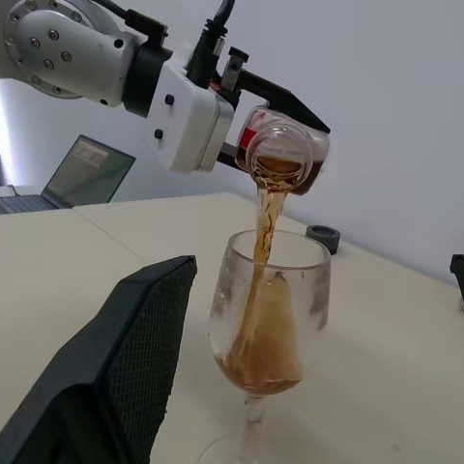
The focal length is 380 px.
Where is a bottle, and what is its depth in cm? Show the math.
Location: (281, 152)
Opposite edges: (240, 136), (318, 173)
Size in the image = sqrt((318 - 240)**2 + (173 - 136)**2) = 86 px
Actual size ~ 5.7 cm
Depth = focal length * actual size / size in the image = 380 * 5.7 / 86 = 25.2 cm
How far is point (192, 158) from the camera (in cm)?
21.0
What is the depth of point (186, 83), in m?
0.199
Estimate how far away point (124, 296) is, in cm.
7.3
